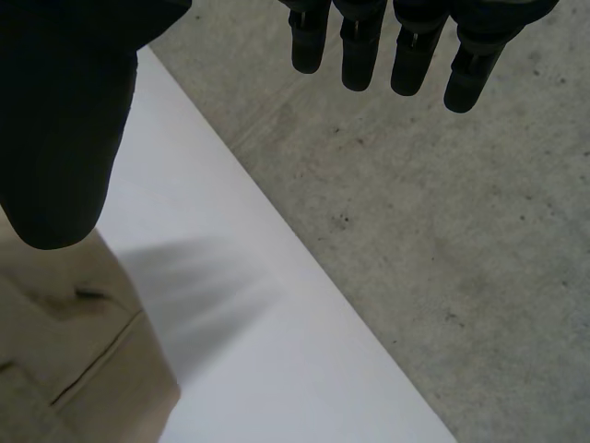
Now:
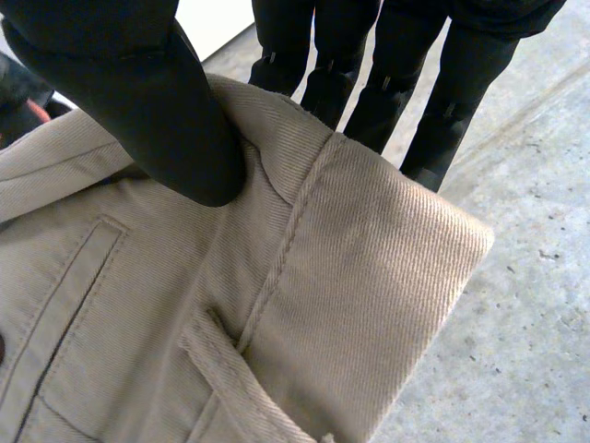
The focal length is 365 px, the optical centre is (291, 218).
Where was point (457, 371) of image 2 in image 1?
[518, 88]
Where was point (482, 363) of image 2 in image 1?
[546, 75]
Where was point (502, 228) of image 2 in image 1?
out of view
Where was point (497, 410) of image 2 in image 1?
[556, 119]
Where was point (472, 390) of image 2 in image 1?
[532, 105]
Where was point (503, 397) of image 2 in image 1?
[565, 105]
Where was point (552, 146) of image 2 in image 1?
out of view
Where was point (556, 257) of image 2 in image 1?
out of view
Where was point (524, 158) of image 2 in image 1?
out of view
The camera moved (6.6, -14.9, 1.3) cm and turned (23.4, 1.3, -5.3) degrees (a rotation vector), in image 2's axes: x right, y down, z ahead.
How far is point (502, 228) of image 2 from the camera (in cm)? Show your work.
Match in image 1: out of view, so can't triangulate
Depth by eye ~ 54.0 cm
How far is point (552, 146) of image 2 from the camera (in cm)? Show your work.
Match in image 1: out of view, so can't triangulate
Depth by eye ~ 56.2 cm
